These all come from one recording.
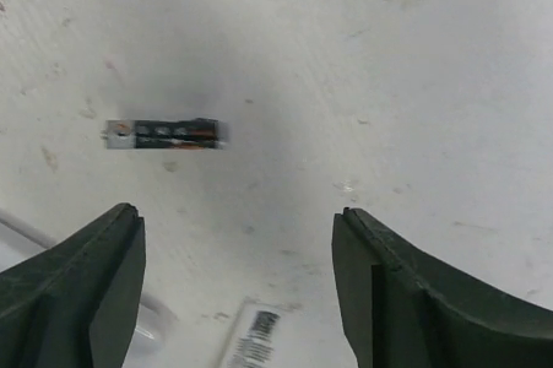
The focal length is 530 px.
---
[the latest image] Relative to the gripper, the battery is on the left.
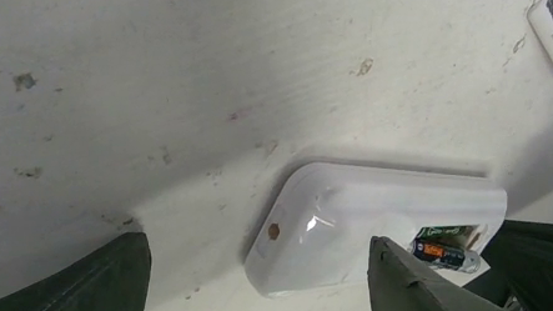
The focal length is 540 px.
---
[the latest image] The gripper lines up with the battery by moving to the right.
